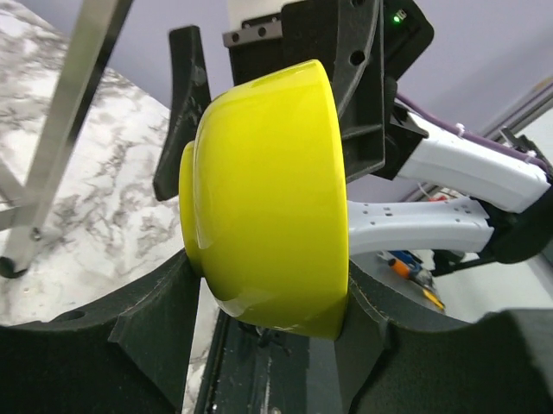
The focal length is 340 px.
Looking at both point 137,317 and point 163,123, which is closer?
point 137,317

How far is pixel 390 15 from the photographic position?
24.6cm

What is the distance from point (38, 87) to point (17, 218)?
0.28m

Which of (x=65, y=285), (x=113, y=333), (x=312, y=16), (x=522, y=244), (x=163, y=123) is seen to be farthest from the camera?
(x=163, y=123)

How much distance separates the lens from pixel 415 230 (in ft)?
1.36

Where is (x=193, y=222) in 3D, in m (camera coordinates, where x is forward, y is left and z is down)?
(0.115, 0.029, 0.004)

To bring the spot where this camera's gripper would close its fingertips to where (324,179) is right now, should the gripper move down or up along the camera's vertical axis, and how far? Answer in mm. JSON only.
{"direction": "up", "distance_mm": 27}

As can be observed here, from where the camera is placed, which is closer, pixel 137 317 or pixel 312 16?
pixel 137 317

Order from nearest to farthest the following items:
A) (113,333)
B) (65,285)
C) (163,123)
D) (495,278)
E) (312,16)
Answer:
1. (113,333)
2. (312,16)
3. (65,285)
4. (163,123)
5. (495,278)

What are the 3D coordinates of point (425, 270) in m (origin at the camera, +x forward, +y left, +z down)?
(0.895, -0.388, 0.157)

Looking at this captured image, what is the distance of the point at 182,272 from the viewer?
4.57 inches

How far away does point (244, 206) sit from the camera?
9.9cm

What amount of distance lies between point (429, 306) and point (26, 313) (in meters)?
0.79

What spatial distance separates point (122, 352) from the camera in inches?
2.81

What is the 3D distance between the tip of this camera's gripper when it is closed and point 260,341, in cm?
30.5

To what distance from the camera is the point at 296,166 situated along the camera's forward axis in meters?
0.09

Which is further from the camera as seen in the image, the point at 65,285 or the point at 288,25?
the point at 65,285

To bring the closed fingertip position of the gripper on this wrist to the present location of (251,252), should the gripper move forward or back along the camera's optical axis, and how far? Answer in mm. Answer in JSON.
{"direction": "back", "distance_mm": 49}

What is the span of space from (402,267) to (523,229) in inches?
16.17

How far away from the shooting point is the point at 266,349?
0.42 metres

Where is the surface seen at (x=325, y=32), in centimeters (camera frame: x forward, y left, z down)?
(20.2, -2.8, -10.8)

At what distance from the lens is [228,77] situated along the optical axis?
0.61m

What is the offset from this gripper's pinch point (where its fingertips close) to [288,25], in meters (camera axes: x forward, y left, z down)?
(0.060, -0.012, -0.135)

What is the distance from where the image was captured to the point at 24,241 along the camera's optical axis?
26.9cm

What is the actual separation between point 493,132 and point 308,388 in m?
0.56

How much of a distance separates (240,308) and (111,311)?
0.144 ft
